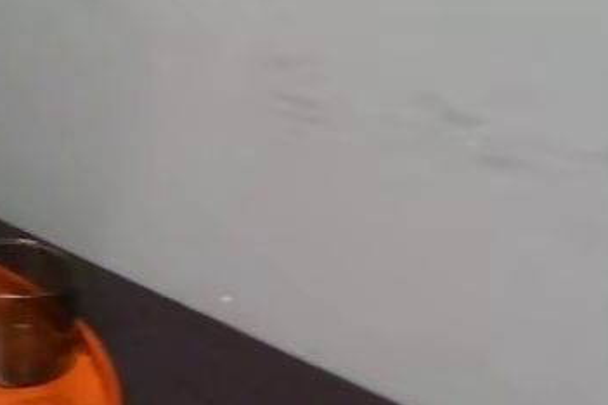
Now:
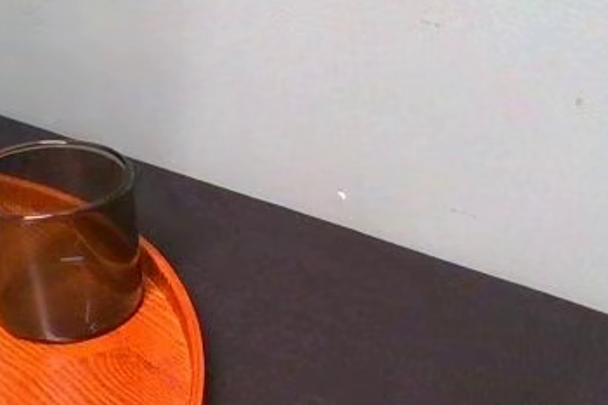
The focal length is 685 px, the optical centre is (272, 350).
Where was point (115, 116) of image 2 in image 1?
[55, 215]
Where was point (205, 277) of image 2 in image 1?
[120, 350]
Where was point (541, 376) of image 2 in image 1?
out of view
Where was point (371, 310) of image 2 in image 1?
[241, 386]
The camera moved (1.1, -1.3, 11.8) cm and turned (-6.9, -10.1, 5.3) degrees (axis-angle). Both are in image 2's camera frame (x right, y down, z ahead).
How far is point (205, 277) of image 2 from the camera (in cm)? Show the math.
Match in image 1: (120, 350)
Lens distortion: small
Without the rotation = (120, 350) rotated by (6.9, 10.1, -5.3) degrees = (239, 276)
Parallax in x = 239 - 205 = 34 px
Pixels from centre = 239 - 272 = -33 px
Depth = (focal length * move right - pixels from centre * move ahead) / parallax = (685 * 1.1 - (-33) * 11.8) / 34 = (753.5 - (-389.4)) / 34 = 1142.9 / 34 = 33.6 cm
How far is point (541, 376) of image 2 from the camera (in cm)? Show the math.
Match in image 1: out of view, so can't triangulate
Estimated depth: about 28.2 cm
